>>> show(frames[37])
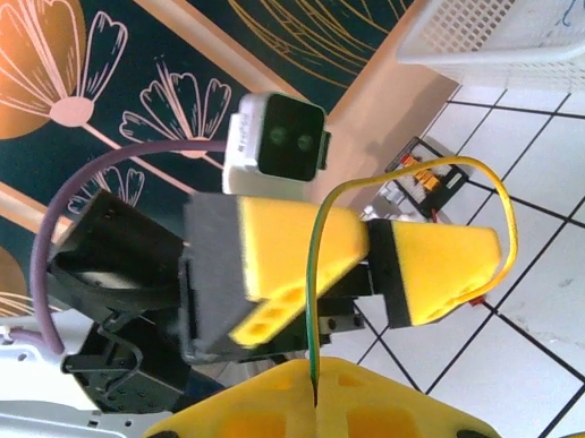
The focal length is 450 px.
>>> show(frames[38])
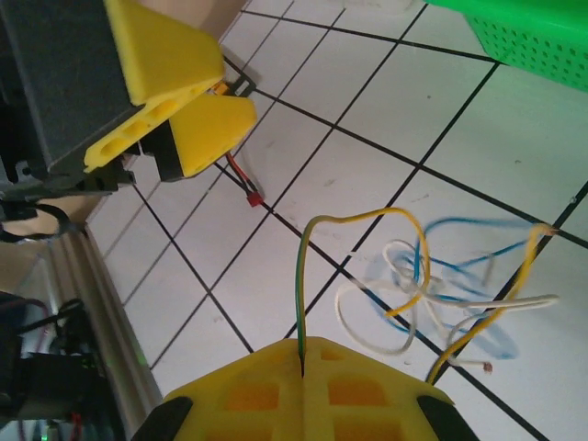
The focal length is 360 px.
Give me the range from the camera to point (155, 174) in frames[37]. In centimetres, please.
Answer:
66.5 centimetres
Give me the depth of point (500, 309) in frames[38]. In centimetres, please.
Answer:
21.3 centimetres
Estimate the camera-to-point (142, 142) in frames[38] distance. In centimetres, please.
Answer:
23.4 centimetres
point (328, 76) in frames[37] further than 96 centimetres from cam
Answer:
Nope
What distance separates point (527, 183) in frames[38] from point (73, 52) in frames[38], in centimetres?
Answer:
25.1 centimetres
